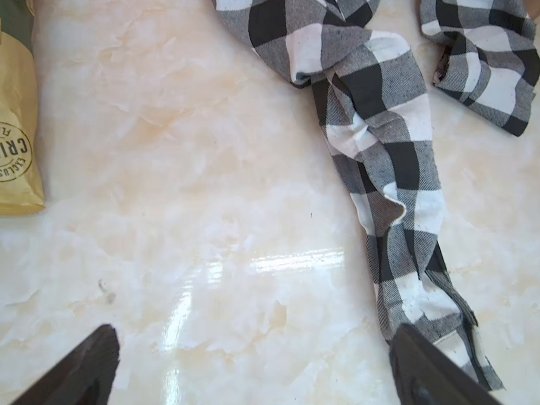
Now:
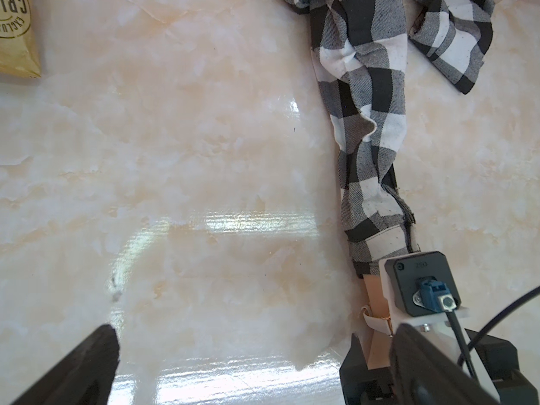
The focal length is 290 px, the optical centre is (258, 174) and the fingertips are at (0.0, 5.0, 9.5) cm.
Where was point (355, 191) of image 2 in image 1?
[390, 292]
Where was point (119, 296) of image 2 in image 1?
out of view
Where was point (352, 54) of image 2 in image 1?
[363, 128]
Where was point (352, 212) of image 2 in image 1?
[391, 318]
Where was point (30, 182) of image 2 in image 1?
[37, 319]
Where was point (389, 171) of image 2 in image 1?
[433, 254]
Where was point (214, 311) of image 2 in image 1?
out of view
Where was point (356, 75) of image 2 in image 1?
[371, 155]
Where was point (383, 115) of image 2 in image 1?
[413, 192]
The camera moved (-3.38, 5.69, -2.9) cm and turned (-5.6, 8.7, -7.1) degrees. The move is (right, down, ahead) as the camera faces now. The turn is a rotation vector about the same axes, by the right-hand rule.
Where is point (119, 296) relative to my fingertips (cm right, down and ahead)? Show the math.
In image 1: out of view, so can't triangulate
Depth by eye ≈ 25.0 cm
Right of the camera ≈ -12.0 cm
Down from the camera ≈ 9.9 cm
Offset = (right, down, depth) - fingertips = (-12.0, 9.9, 25.0) - (0.0, 5.0, 9.5) = (-12.0, 4.9, 15.5) cm
If I closed now, would that point be between the fingertips? no
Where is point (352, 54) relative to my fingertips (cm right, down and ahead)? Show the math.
In image 1: (363, 128)
Lens distortion: small, but non-square pixels can throw off triangulation
Depth by eye ≈ 27.3 cm
Right of the camera ≈ 8.8 cm
Down from the camera ≈ -10.6 cm
Offset = (right, down, depth) - fingertips = (8.8, -10.6, 27.3) - (0.0, 5.0, 9.5) = (8.8, -15.6, 17.8) cm
If I closed now, would that point be between the fingertips? no
